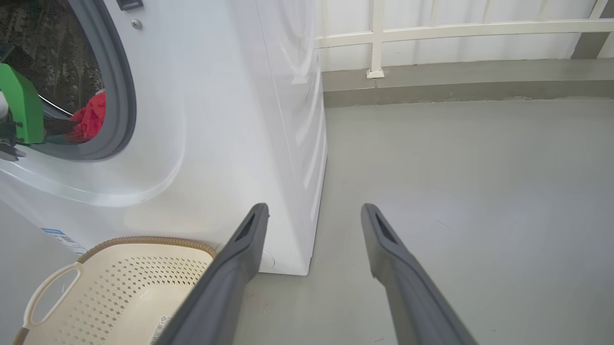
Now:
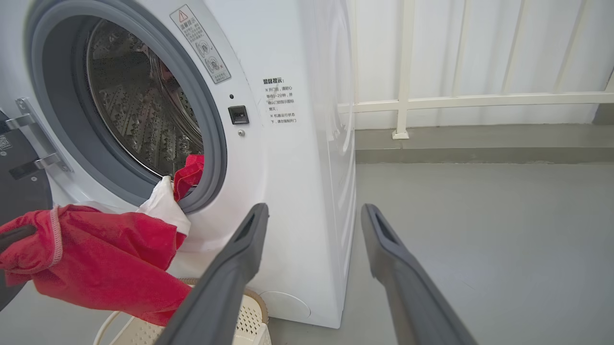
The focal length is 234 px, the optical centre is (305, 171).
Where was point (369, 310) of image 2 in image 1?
[340, 254]
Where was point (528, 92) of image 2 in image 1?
[511, 21]
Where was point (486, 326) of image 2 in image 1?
[459, 261]
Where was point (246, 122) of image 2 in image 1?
[139, 5]
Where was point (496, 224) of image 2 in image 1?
[471, 161]
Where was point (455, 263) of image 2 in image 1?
[430, 202]
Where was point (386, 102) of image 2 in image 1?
[359, 34]
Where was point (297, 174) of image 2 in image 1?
[223, 82]
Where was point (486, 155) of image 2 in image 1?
[463, 92]
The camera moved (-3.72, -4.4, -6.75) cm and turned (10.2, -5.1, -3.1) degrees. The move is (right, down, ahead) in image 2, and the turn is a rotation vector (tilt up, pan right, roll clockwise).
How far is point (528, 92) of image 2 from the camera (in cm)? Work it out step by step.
In image 1: (511, 21)
Lens distortion: too large to triangulate
Estimated depth ~ 85.6 cm
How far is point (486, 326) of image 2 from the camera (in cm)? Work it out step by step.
In image 1: (459, 261)
Lens distortion: too large to triangulate
Estimated depth ~ 42.1 cm
